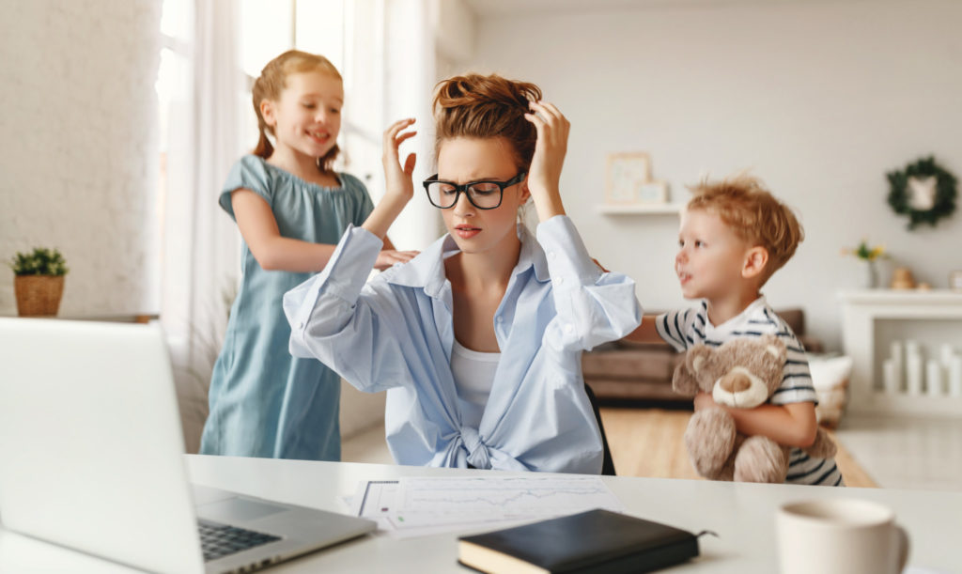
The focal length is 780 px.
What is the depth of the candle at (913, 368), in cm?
557.8
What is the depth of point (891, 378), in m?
5.613
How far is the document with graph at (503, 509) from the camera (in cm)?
90.2
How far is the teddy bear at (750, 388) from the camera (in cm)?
127.1
